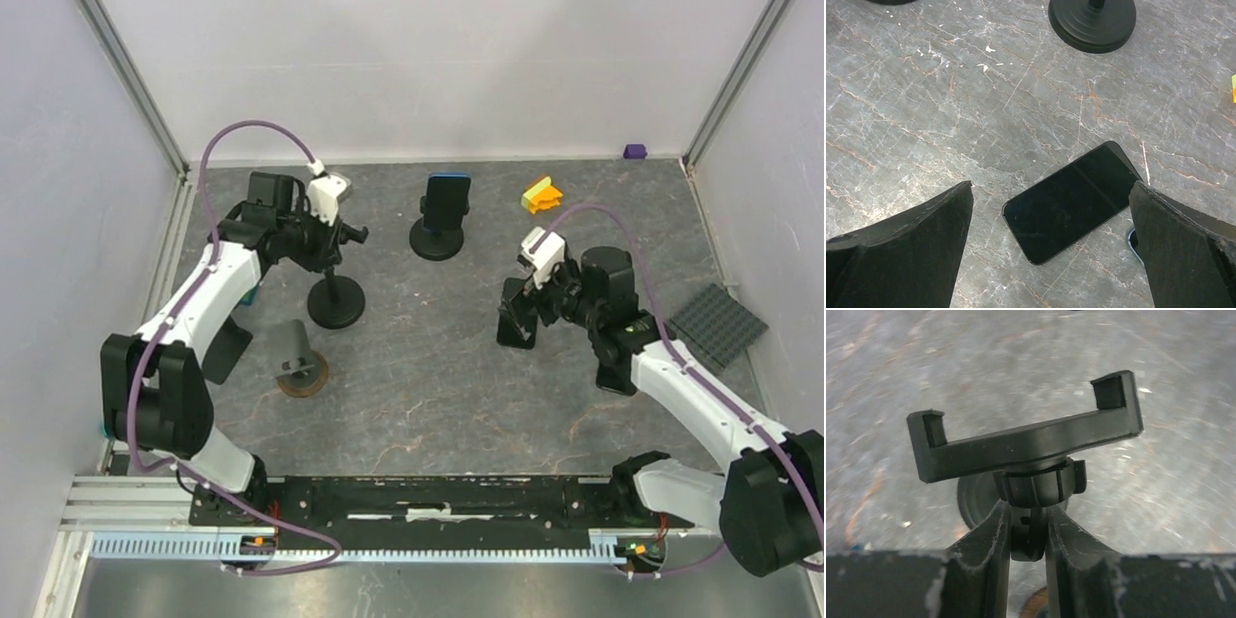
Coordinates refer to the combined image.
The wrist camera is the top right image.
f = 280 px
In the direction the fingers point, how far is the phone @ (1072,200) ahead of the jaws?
~6.4 cm
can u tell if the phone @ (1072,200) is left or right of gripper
right
